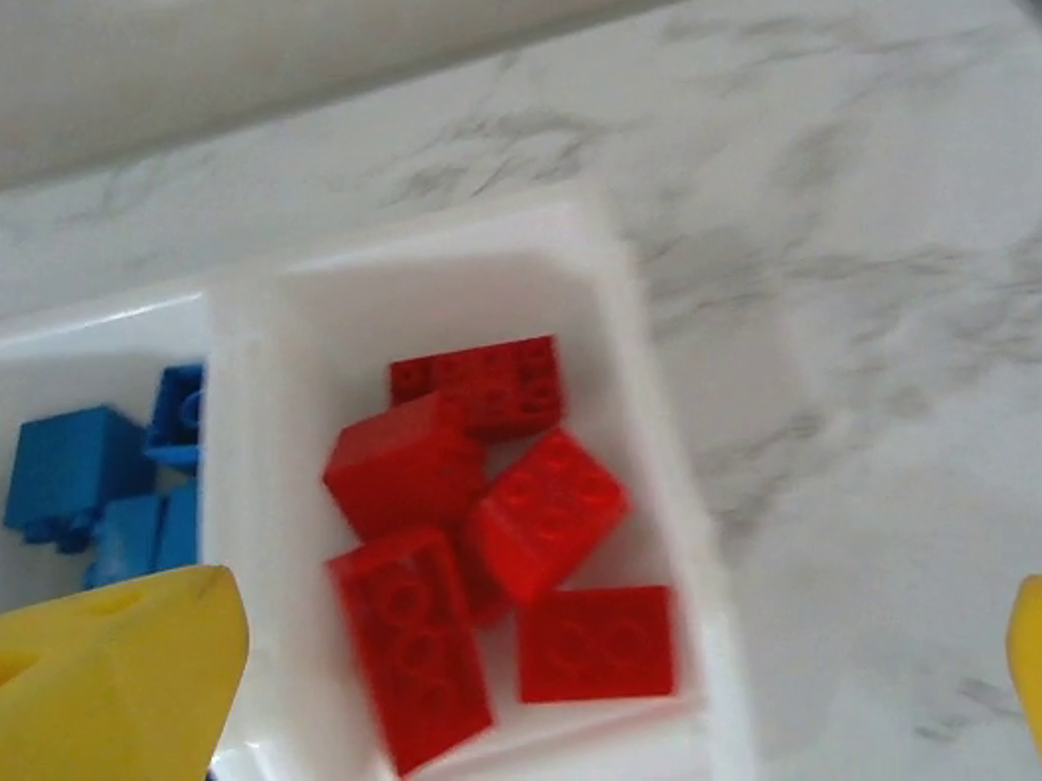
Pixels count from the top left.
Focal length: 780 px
The marble table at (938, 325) lies at roughly 31 cm from the camera.
A grasp on the red lego at (485, 503) requires a jaw opening of about 5 cm.
The blue legos at (80, 475) and the tray at (653, 406) sit about 20 cm from each other.
In this photo, of the blue legos at (80, 475) and the tray, the more distant one is the blue legos.
From the viewpoint of this photo, the red lego at (485, 503) is 24 cm away.
The segment joining the marble table and the red lego at (485, 503) has a length of 19 cm.
